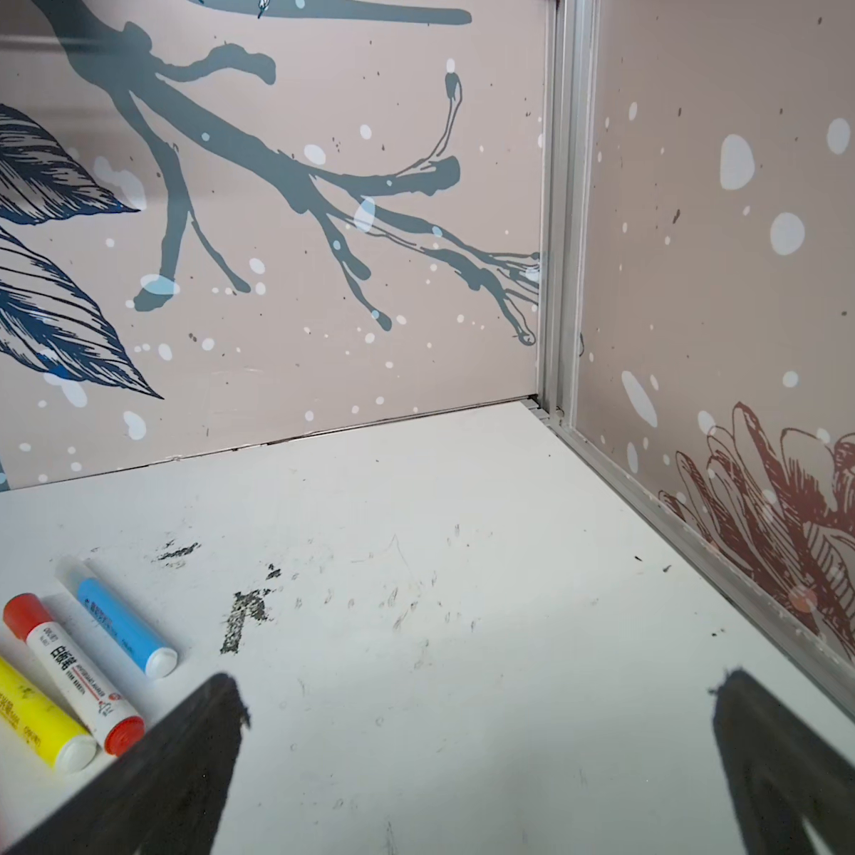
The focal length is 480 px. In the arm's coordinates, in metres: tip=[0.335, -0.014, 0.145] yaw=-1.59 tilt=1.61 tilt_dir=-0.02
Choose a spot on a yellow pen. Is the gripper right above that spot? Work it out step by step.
Yellow pen: pixel (16, 701)
Where the gripper would land: below the picture
Error right in the picture ≈ -0.220 m
Error up in the picture ≈ 0.096 m
Picture right, in the arm's axes = (cos(yaw), sin(yaw)) = (cos(-1.59), sin(-1.59)) = (-0.019, -1.000)
Picture up, in the arm's axes = (-sin(yaw), cos(yaw)) = (1.000, -0.019)
Move = error right × picture right + error up × picture up = -0.220 × (-0.019, -1.000) + 0.096 × (1.000, -0.019) = (0.100, 0.218) m
Goal = tip + move = (0.335, -0.014) + (0.100, 0.218) = (0.435, 0.204) m
Distance to move = √(0.100² + 0.218²) = 0.240 m
Lined up (within 0.02 m)? 0.240 ≥ 0.02, so no
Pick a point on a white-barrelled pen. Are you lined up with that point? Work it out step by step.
White-barrelled pen: pixel (73, 670)
Where the gripper would land: below the picture
Error right in the picture ≈ -0.203 m
Error up in the picture ≈ 0.111 m
Picture right, in the arm's axes = (cos(yaw), sin(yaw)) = (cos(-1.59), sin(-1.59)) = (-0.019, -1.000)
Picture up, in the arm's axes = (-sin(yaw), cos(yaw)) = (1.000, -0.019)
Move = error right × picture right + error up × picture up = -0.203 × (-0.019, -1.000) + 0.111 × (1.000, -0.019) = (0.115, 0.201) m
Goal = tip + move = (0.335, -0.014) + (0.115, 0.201) = (0.450, 0.187) m
Distance to move = √(0.115² + 0.201²) = 0.232 m
Lined up (within 0.02 m)? 0.232 ≥ 0.02, so no
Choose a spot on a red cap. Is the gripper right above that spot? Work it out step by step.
Red cap: pixel (26, 606)
Where the gripper would land: below the picture
Error right in the picture ≈ -0.262 m
Error up in the picture ≈ 0.153 m
Picture right, in the arm's axes = (cos(yaw), sin(yaw)) = (cos(-1.59), sin(-1.59)) = (-0.019, -1.000)
Picture up, in the arm's axes = (-sin(yaw), cos(yaw)) = (1.000, -0.019)
Move = error right × picture right + error up × picture up = -0.262 × (-0.019, -1.000) + 0.153 × (1.000, -0.019) = (0.158, 0.259) m
Goal = tip + move = (0.335, -0.014) + (0.158, 0.259) = (0.493, 0.245) m
Distance to move = √(0.158² + 0.259²) = 0.303 m
Lined up (within 0.02 m)? 0.303 ≥ 0.02, so no
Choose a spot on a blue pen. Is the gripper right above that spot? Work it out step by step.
Blue pen: pixel (120, 626)
Where the gripper would land: below the picture
Error right in the picture ≈ -0.199 m
Error up in the picture ≈ 0.139 m
Picture right, in the arm's axes = (cos(yaw), sin(yaw)) = (cos(-1.59), sin(-1.59)) = (-0.019, -1.000)
Picture up, in the arm's axes = (-sin(yaw), cos(yaw)) = (1.000, -0.019)
Move = error right × picture right + error up × picture up = -0.199 × (-0.019, -1.000) + 0.139 × (1.000, -0.019) = (0.143, 0.196) m
Goal = tip + move = (0.335, -0.014) + (0.143, 0.196) = (0.478, 0.182) m
Distance to move = √(0.143² + 0.196²) = 0.243 m
Lined up (within 0.02 m)? 0.243 ≥ 0.02, so no
